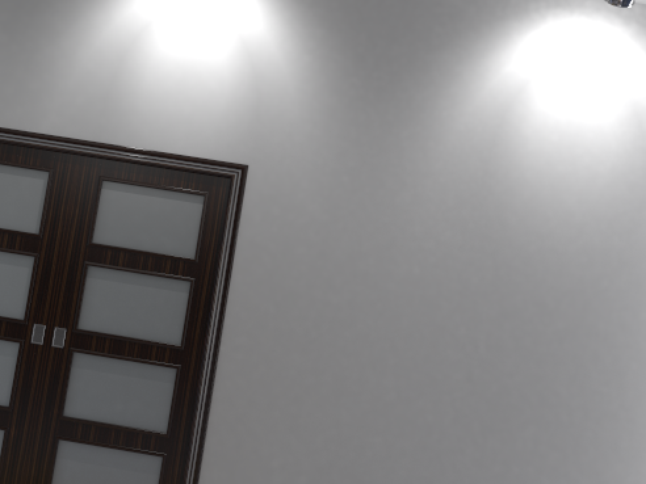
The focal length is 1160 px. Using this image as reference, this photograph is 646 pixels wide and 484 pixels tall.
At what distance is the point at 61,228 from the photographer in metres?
5.95

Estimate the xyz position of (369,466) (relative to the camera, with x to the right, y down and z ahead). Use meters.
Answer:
(0.23, 1.12, 5.96)

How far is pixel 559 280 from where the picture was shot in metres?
6.06

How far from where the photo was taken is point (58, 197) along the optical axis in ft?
19.6

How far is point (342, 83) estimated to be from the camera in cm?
605

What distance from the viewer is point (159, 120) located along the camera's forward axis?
599cm

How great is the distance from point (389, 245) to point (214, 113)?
1128mm

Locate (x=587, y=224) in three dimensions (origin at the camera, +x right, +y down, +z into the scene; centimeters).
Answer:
(133, -9, 608)

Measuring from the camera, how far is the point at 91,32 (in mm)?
5990

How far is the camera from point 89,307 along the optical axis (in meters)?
5.96

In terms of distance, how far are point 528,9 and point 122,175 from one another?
227cm

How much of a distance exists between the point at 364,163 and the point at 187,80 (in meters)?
1.02

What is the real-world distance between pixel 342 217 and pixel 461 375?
1.00 m

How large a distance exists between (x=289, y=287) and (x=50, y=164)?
1.40m

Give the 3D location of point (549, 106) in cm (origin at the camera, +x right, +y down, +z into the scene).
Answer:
(116, -70, 610)

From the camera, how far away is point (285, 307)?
5.98 m

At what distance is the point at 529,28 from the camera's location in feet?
20.1

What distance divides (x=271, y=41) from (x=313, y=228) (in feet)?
3.30
